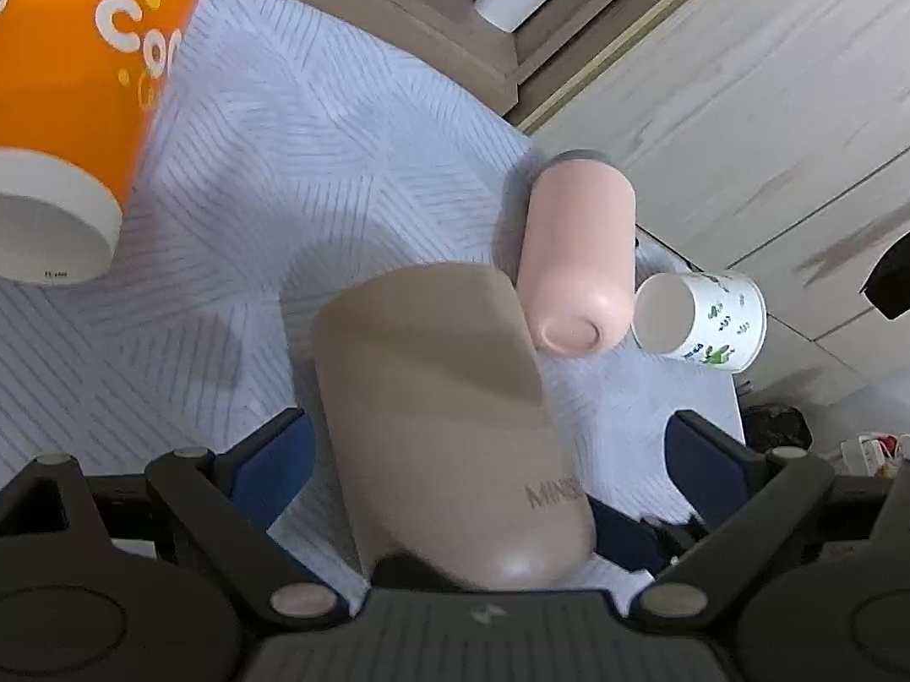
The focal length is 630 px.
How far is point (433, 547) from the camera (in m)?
0.152
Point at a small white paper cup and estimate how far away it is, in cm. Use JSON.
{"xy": [709, 319], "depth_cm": 36.3}
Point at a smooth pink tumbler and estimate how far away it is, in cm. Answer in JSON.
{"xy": [577, 270], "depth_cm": 28.7}
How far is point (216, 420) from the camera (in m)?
0.186
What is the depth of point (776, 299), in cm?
91.8
